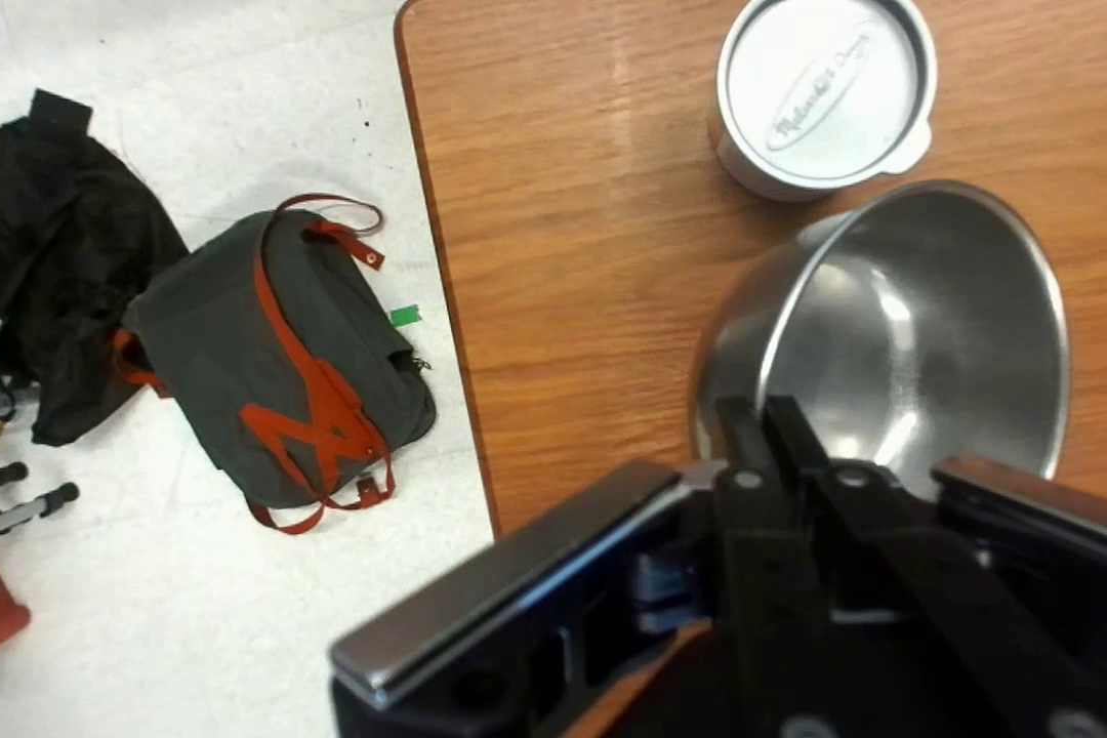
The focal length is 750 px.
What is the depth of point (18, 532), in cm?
113.8
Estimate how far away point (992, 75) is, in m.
0.282
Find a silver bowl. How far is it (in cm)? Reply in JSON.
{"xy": [889, 321], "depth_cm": 22.7}
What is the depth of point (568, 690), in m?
0.090
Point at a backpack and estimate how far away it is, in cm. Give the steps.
Pixel: (259, 339)
Opposite edges: (226, 230), (331, 507)
Size in pixels = sqrt((331 - 226)^2 + (507 - 230)^2) = 296 px
Real size ≈ 39.4 cm
Distance from the camera = focal length * real size / size in pixels = 750 * 39.4 / 296 = 99.8 cm
